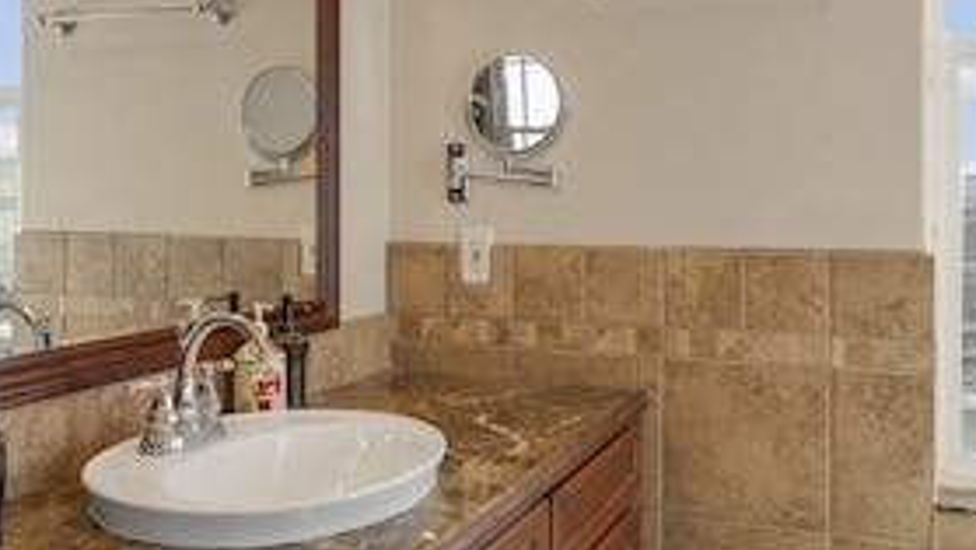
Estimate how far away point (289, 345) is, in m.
2.050
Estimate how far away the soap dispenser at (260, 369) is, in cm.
187.0
